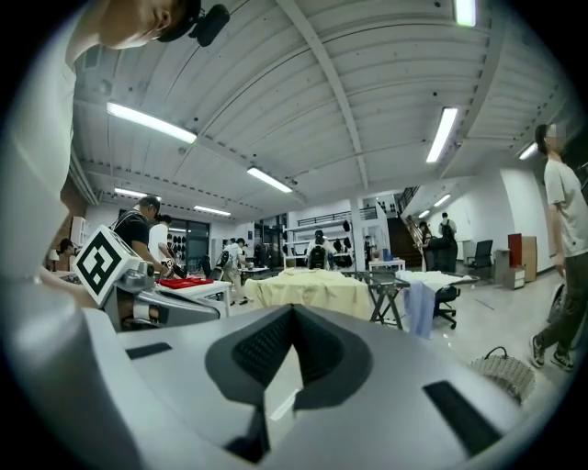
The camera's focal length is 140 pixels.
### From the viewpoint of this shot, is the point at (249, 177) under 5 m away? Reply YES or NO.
YES

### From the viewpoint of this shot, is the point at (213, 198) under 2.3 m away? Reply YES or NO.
NO

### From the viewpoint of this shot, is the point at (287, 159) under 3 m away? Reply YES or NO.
YES

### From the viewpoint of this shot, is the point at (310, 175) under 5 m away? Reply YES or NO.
YES

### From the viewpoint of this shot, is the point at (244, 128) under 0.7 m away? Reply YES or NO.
NO

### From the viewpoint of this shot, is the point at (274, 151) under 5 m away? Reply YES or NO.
YES

